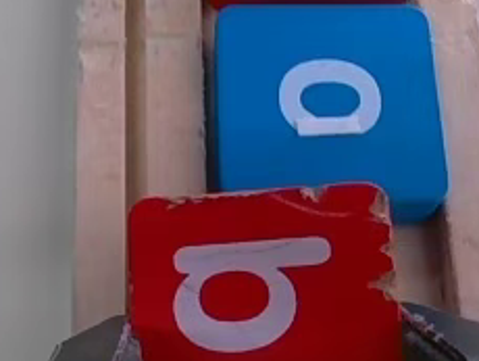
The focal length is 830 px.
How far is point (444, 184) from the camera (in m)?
0.11
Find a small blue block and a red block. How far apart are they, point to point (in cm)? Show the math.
Small blue block: at (323, 88), depth ≈ 11.4 cm
Red block: at (265, 314), depth ≈ 9.5 cm
Offset in the image plane ≈ 3.2 cm
Depth offset = 11.4 − 9.5 = 1.9 cm
Straight-line distance = √(offset in the image plane² + depth offset²) = √(3.2² + 1.9²) = 3.7 cm
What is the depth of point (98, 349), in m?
0.09
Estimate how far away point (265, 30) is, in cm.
11.7
